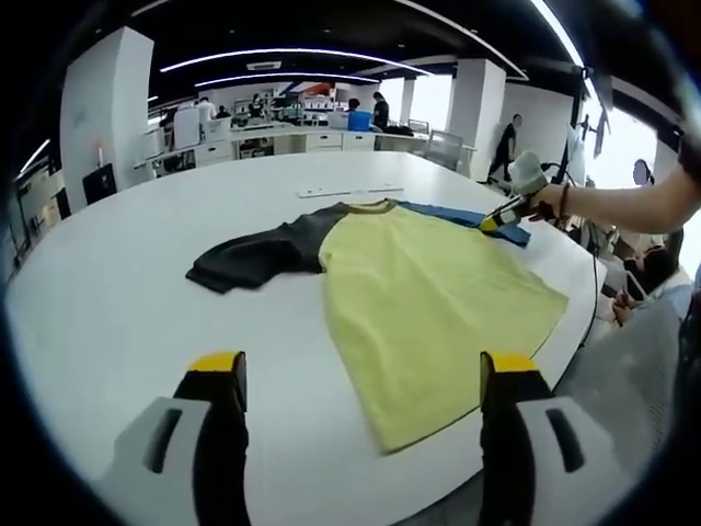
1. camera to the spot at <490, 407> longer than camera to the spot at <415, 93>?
no
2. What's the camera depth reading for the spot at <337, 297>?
0.263m
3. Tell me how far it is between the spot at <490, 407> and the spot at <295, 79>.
7.465m
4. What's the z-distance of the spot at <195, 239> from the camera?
0.343m
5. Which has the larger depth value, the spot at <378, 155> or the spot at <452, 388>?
the spot at <378, 155>
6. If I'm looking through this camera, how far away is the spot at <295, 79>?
5.024m
